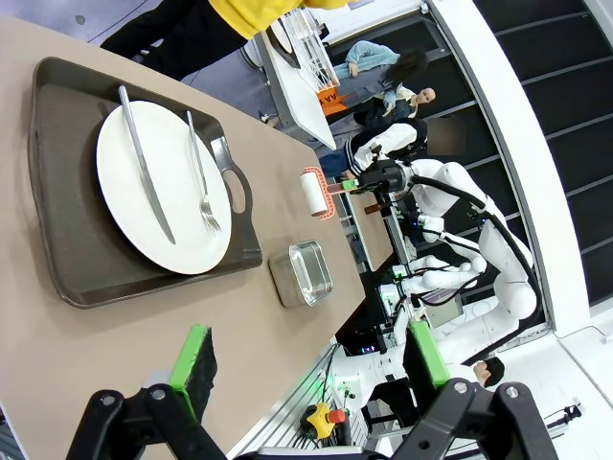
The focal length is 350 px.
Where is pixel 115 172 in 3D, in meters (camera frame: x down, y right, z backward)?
(-0.073, -0.221, -0.361)

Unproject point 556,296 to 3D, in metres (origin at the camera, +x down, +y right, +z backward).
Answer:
(0.791, 3.268, -3.637)

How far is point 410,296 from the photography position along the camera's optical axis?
84.61 inches

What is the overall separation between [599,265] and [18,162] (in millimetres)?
5281

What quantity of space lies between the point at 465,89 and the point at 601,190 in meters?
2.350

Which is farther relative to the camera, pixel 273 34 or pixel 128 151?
pixel 273 34

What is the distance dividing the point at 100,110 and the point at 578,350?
458.6cm

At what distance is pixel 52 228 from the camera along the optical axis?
0.277 metres

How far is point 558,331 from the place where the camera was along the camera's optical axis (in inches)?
142.16

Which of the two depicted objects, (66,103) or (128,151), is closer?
(66,103)

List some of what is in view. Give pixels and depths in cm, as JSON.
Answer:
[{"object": "tray", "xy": [57, 193], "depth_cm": 29.2}]

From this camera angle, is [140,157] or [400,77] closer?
[140,157]

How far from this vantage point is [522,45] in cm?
361.7

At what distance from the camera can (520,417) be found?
76 millimetres

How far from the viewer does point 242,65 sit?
3284mm

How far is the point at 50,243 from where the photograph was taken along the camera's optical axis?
266mm

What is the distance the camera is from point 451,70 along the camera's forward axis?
4.158 m

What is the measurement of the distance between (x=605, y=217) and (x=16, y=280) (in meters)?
5.269
